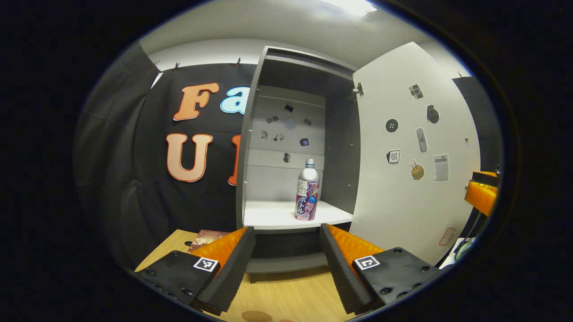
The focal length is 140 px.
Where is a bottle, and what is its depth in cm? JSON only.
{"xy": [307, 191], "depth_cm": 39.2}
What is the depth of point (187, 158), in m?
0.672
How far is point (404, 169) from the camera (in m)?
0.245
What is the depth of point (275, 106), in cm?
64.6
